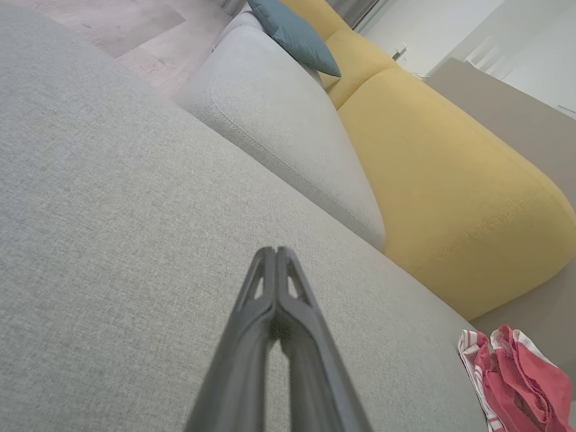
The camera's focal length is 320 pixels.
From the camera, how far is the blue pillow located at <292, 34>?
153.0cm
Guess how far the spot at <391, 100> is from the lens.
128.6cm
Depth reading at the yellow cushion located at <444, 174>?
84.2cm
